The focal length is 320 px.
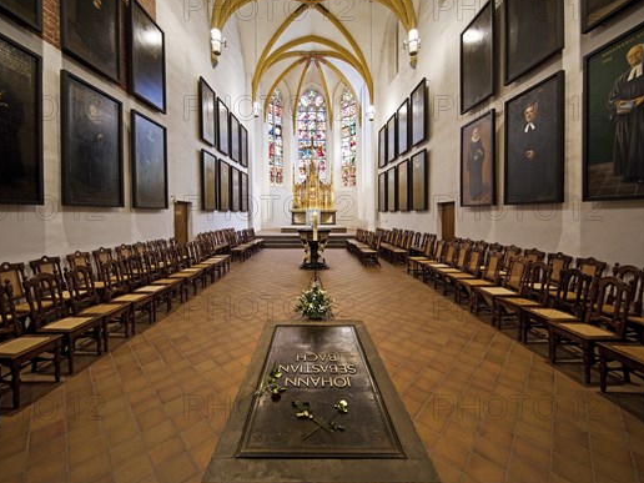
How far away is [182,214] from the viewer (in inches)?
395

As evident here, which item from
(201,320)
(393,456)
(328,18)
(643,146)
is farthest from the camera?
(328,18)

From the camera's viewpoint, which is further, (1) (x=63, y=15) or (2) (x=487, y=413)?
(1) (x=63, y=15)

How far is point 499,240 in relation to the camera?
6.83 meters

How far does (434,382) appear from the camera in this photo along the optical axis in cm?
302

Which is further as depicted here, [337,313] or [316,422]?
[337,313]

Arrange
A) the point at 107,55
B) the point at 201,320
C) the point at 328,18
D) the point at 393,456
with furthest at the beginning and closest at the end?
the point at 328,18
the point at 107,55
the point at 201,320
the point at 393,456

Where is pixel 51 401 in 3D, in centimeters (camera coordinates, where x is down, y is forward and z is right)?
(137, 258, -232)

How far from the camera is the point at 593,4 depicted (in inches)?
167

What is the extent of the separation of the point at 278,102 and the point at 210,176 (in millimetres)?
15170

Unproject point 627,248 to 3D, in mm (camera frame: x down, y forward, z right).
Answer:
(89, 3984, 3646)

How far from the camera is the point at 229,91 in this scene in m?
14.4

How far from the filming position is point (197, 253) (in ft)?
26.8

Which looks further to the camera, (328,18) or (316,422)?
(328,18)

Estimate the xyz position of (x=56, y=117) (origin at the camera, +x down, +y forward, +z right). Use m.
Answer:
(-1.95, 4.76, -4.20)

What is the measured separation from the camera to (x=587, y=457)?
83.6 inches

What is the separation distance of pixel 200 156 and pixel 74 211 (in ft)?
20.2

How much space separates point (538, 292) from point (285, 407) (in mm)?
3841

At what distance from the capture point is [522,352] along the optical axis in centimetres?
376

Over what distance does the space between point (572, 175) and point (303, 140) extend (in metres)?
21.9

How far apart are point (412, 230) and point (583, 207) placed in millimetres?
7513

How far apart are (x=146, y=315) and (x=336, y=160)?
2124 centimetres

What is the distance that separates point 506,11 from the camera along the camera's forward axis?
6.27 m
